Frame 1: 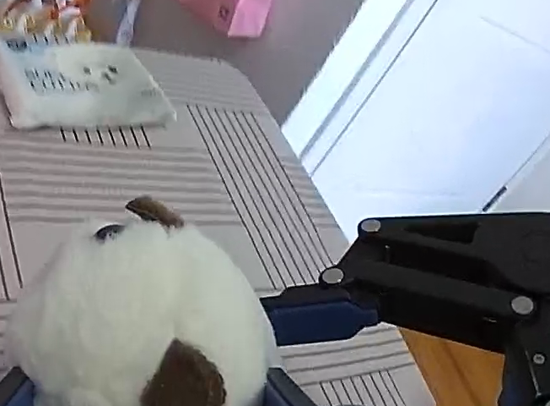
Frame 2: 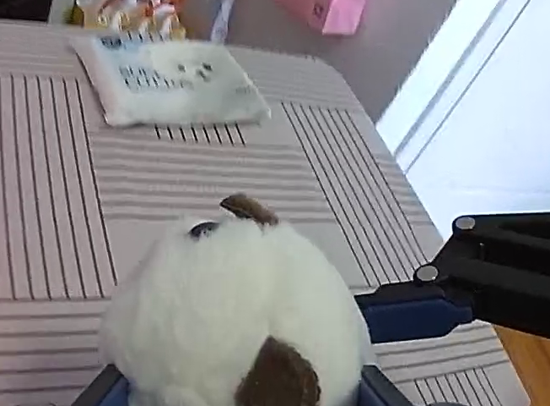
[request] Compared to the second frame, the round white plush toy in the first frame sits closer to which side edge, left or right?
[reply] left
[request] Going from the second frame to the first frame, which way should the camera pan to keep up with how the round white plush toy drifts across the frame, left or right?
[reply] left
